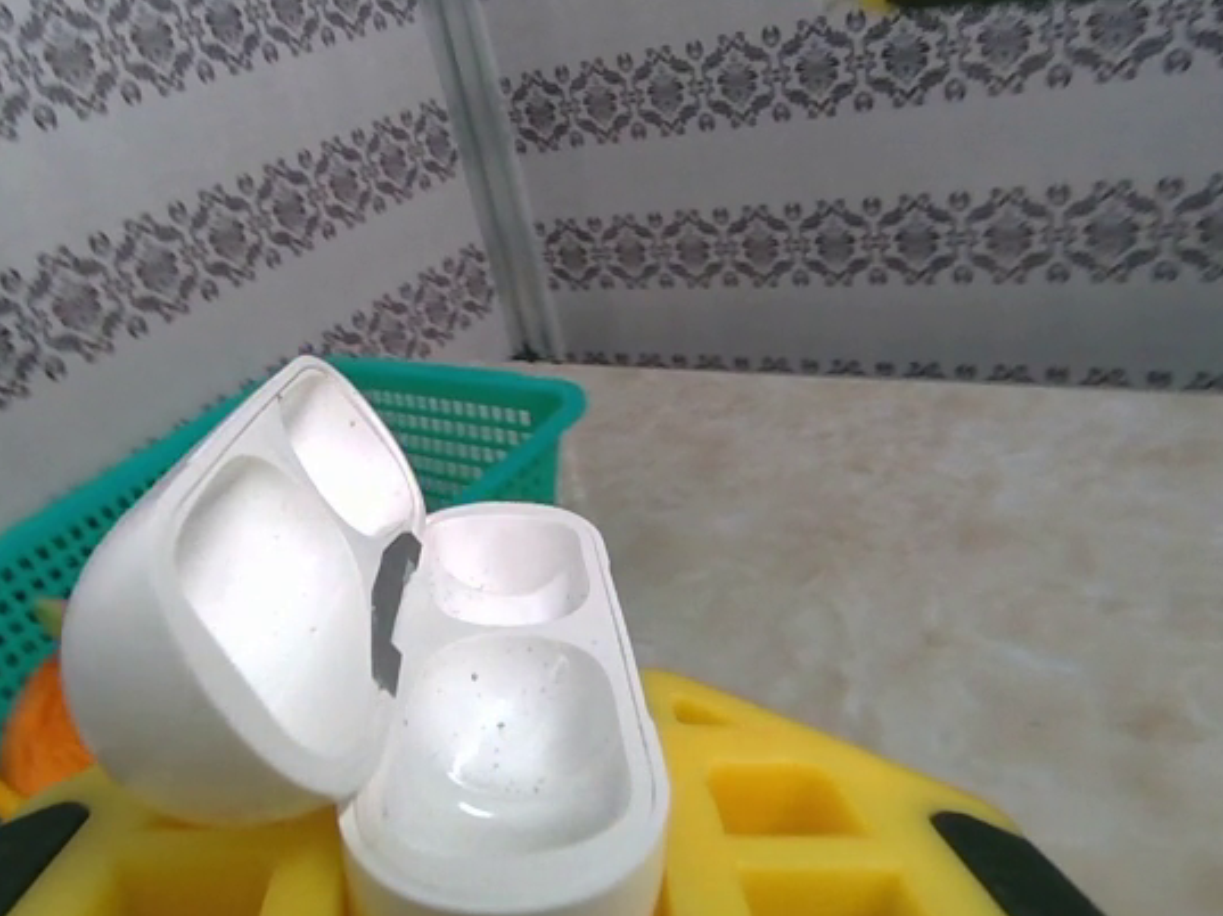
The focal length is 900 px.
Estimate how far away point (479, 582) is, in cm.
9.6
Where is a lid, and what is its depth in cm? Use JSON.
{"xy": [247, 586], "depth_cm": 6.1}
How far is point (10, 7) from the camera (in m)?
0.500
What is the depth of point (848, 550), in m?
0.475
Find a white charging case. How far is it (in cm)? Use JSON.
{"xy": [292, 643], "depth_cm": 6.1}
